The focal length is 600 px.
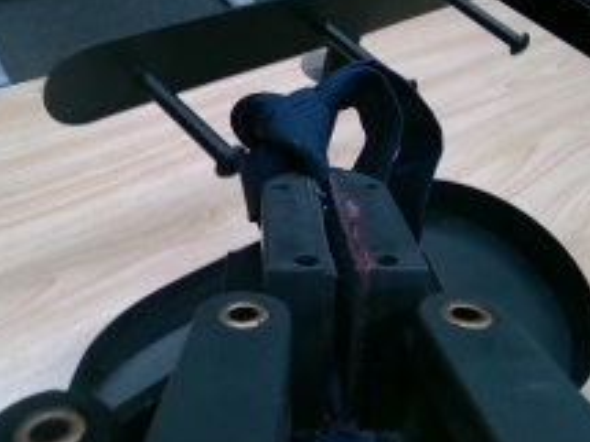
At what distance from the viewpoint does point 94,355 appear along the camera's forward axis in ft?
0.904

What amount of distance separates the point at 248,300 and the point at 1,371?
261mm

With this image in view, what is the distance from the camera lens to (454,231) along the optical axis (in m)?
0.392

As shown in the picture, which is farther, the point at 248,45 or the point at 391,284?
the point at 248,45

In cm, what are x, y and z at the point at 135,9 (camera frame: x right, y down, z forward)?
(-45.2, -60.0, 163.5)

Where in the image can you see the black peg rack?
(284, 28)

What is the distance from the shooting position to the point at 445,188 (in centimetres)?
38.1

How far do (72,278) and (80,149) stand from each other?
0.103 m

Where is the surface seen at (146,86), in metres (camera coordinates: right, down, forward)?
(-0.038, -0.034, 0.149)

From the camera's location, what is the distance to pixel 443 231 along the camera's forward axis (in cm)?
39.0

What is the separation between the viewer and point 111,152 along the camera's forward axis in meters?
0.390

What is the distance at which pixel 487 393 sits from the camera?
60 mm

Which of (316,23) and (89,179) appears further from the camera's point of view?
(89,179)

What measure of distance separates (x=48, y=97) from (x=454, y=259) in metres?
0.292

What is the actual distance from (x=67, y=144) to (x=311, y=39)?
9.91 inches

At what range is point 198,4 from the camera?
5.599 feet

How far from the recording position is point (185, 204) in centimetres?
37.2

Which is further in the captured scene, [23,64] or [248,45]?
[23,64]
